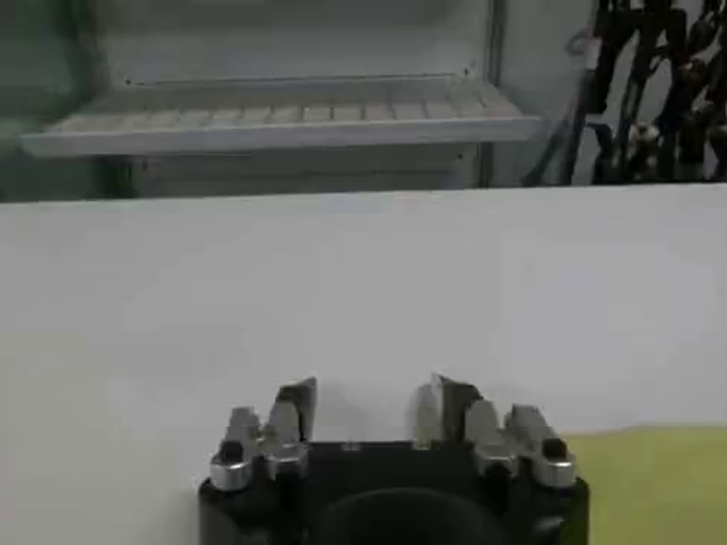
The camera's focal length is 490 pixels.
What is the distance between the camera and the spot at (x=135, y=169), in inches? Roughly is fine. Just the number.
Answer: 47
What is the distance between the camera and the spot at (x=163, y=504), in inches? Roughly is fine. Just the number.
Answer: 7
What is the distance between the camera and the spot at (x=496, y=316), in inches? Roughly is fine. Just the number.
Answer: 11
